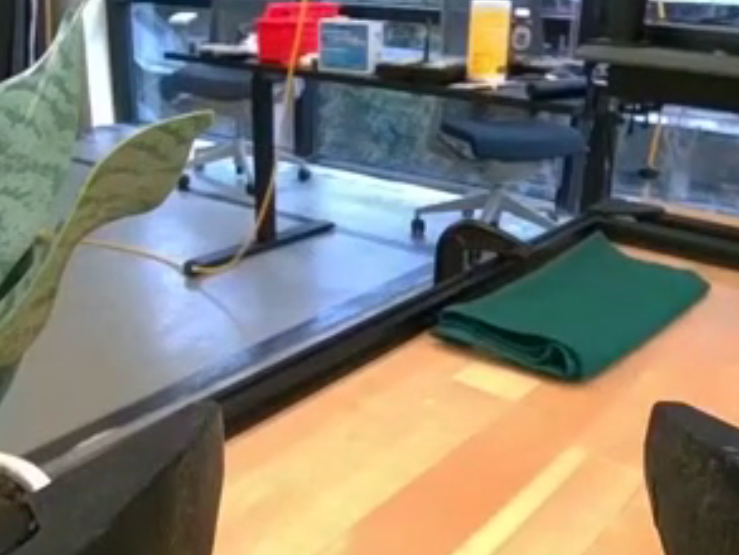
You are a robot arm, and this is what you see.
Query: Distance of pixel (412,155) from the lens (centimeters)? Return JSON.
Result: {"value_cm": 388.4}
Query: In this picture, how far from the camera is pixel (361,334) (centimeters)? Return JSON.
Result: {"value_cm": 54.6}
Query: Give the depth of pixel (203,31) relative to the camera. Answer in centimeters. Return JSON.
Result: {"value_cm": 436.7}
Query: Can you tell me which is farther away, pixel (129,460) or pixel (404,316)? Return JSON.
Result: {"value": "pixel (404,316)"}
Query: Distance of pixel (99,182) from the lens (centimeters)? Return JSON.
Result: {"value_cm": 19.2}
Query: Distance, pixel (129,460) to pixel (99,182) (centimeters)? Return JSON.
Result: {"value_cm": 12.1}
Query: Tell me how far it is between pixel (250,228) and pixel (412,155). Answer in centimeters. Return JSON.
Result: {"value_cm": 88.0}
